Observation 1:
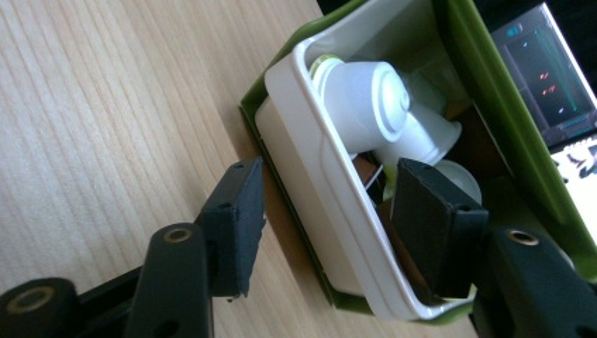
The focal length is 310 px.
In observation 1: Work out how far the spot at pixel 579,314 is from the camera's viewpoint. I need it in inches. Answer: 2 inches
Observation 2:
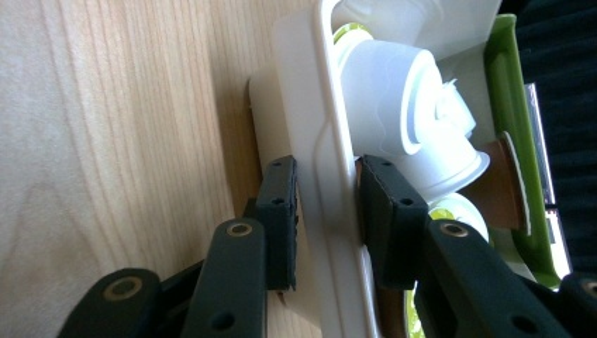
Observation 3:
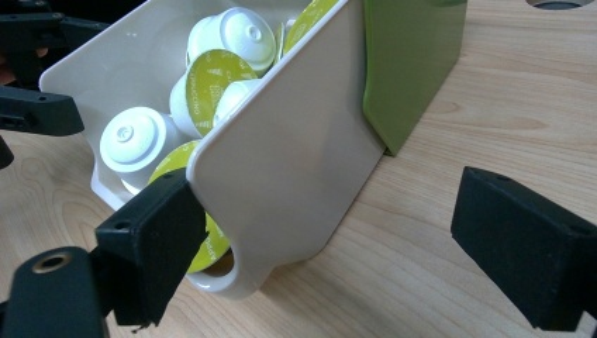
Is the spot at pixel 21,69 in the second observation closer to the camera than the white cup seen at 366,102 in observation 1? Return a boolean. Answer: true
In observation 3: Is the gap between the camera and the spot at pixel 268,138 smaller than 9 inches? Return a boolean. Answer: true
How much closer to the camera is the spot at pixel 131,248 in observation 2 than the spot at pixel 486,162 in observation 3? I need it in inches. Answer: 4 inches
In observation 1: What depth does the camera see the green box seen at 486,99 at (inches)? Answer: 6 inches
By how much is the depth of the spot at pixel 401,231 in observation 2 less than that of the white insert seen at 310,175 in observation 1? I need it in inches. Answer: 3 inches
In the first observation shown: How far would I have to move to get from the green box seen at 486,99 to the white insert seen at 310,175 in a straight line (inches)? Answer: 4 inches
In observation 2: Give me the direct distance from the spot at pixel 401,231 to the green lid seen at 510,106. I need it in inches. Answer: 6 inches
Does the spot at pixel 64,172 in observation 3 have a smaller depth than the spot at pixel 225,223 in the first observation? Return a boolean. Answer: false
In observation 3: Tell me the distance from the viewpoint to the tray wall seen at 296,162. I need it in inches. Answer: 5 inches
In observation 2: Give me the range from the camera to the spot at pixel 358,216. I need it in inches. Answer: 4 inches
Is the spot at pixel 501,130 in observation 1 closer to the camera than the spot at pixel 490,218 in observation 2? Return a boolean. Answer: true
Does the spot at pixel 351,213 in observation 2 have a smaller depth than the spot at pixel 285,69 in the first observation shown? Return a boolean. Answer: true
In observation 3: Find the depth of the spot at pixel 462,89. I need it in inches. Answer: 9 inches
